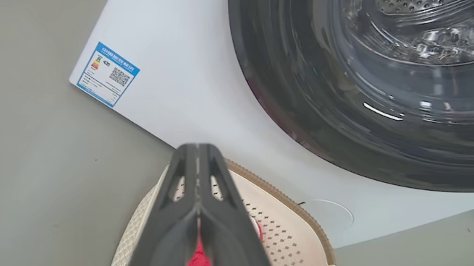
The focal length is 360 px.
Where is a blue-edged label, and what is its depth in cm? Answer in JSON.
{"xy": [108, 73], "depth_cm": 52.5}
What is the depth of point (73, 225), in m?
0.48
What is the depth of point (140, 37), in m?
0.47
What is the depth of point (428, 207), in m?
0.55
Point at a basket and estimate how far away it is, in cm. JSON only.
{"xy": [295, 243], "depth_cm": 53.2}
